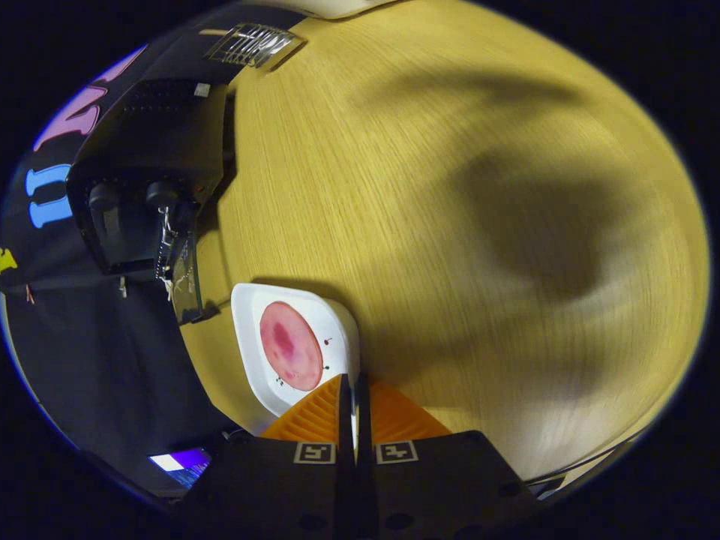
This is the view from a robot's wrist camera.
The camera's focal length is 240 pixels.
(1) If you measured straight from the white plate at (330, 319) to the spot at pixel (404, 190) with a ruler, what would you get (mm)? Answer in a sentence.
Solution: As the crow flies, the white plate at (330, 319) to the spot at pixel (404, 190) is 101 mm.
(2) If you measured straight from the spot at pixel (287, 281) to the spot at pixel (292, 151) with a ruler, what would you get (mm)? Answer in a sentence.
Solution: As the crow flies, the spot at pixel (287, 281) to the spot at pixel (292, 151) is 116 mm.
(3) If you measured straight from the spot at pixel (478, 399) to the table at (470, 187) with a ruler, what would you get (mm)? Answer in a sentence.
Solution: As the crow flies, the spot at pixel (478, 399) to the table at (470, 187) is 140 mm.
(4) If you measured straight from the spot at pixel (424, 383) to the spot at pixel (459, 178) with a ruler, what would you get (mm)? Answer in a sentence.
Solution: As the crow flies, the spot at pixel (424, 383) to the spot at pixel (459, 178) is 138 mm.
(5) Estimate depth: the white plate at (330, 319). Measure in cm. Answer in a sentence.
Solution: From the lens, the white plate at (330, 319) is about 15.3 cm away.
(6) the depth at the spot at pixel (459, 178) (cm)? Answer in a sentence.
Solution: The spot at pixel (459, 178) is at a depth of 10.6 cm.
